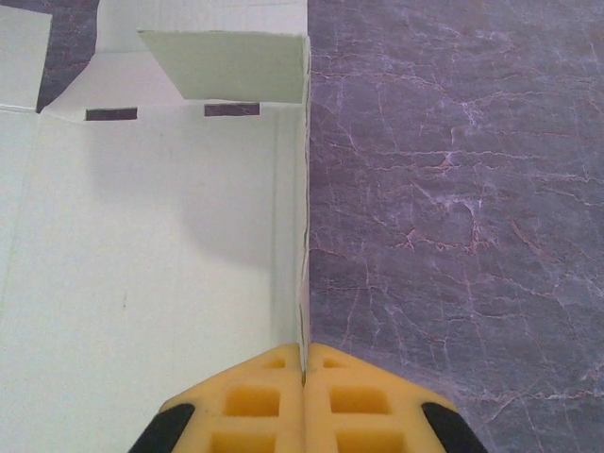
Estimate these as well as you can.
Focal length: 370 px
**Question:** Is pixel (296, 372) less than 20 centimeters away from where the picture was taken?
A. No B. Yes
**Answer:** B

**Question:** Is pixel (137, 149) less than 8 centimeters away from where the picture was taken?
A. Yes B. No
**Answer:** B

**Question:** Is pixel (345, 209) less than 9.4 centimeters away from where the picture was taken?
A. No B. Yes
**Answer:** A

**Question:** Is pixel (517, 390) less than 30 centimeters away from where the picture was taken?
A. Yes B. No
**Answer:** A

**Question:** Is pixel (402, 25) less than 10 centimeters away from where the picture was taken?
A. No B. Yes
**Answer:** A

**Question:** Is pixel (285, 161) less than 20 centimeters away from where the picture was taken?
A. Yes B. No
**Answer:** A

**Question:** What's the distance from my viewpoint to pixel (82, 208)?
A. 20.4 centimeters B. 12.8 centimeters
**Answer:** B

